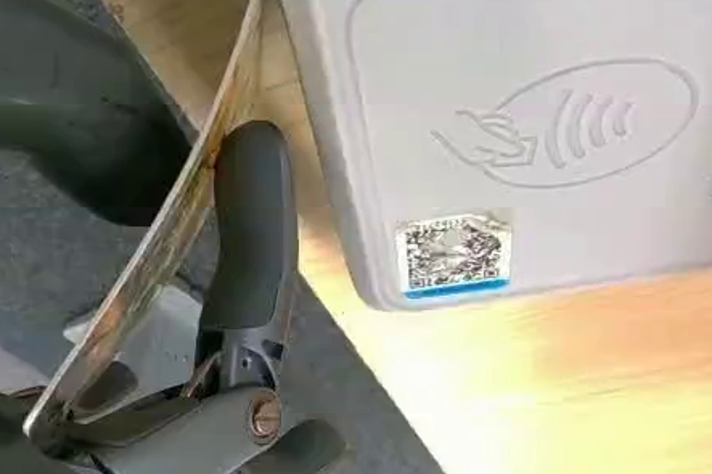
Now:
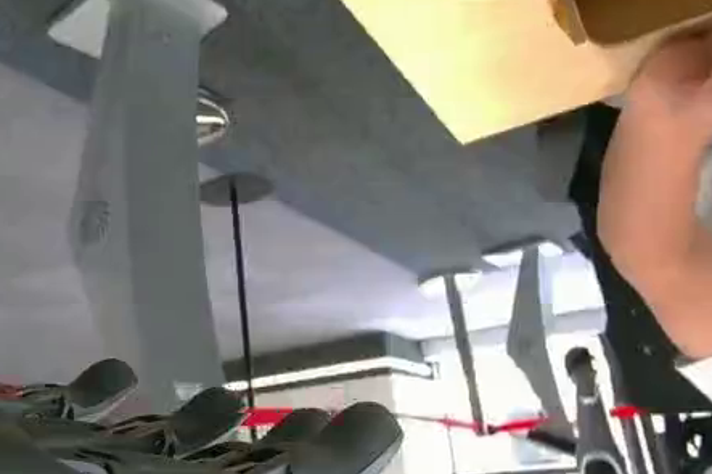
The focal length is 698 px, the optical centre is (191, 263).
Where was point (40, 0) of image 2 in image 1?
[63, 302]
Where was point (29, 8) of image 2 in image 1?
[50, 307]
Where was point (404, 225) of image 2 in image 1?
out of view
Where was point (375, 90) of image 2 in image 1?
[387, 434]
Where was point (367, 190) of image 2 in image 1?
out of view
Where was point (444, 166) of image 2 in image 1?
out of view
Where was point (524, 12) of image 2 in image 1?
out of view
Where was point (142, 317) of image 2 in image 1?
out of view
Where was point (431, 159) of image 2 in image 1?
out of view
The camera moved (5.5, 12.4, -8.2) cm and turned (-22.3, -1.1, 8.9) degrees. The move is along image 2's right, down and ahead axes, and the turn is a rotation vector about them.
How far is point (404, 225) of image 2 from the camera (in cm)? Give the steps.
In image 1: out of view, so can't triangulate
Depth ≈ 315.7 cm
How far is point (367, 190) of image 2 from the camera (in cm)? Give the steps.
In image 1: out of view, so can't triangulate
Depth ≈ 273.5 cm
